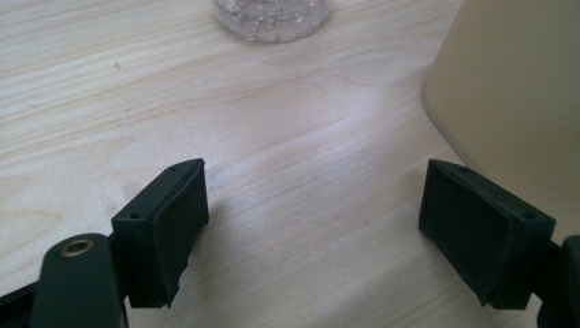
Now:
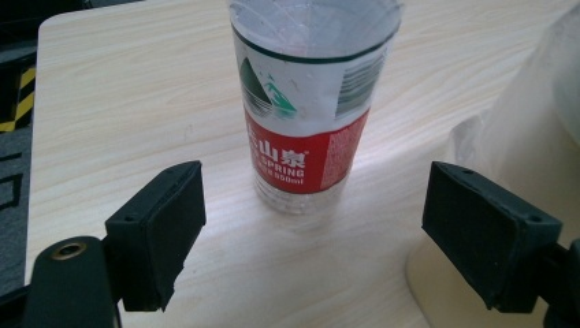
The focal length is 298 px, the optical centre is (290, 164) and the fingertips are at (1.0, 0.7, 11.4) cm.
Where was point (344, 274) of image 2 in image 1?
[337, 104]
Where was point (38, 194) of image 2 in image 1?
out of view
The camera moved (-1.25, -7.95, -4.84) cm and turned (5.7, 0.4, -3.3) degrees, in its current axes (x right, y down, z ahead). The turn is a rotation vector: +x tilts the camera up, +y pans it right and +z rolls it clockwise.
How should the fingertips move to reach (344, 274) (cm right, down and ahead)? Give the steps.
In image 1: (337, 104)
Lens distortion: small
With the camera's turn undone = (337, 104) rotated by (-5.7, -0.4, 3.3) degrees = (337, 137)
Shift in y = 137 - 274 = -137 px
Pixels from centre = 137 - 164 = -27 px
Depth = (focal length × move down - pixels from centre × move ahead) / shift = (298 × (-7.95) - (-27) × (-4.84)) / (-137) = (-2369.1 - 130.68) / (-137) = -2499.78 / (-137) = 18.2 cm
Right of the camera = (x - centre x) × depth / focal length = (344 - 290) × 18.2 / 298 = 3.3 cm
Down from the camera = (y - centre y) × depth / focal length = (274 - 164) × 18.2 / 298 = 6.7 cm
From the fingertips = (right, down, depth) - fingertips = (3.3, 6.7, 18.2) - (1.0, 0.7, 11.4) = (2.3, 6.0, 6.8) cm
Between the fingers? no
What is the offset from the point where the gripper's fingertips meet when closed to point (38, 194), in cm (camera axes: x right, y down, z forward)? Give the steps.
In image 1: out of view, so can't triangulate
Estimated depth ≈ 20.2 cm
Right of the camera = (x - centre x) × depth / focal length = (38 - 290) × 20.2 / 298 = -17.1 cm
Down from the camera = (y - centre y) × depth / focal length = (194 - 164) × 20.2 / 298 = 2.0 cm
From the fingertips = (right, down, depth) - fingertips = (-17.1, 2.0, 20.2) - (1.0, 0.7, 11.4) = (-18.1, 1.3, 8.8) cm
Between the fingers? no
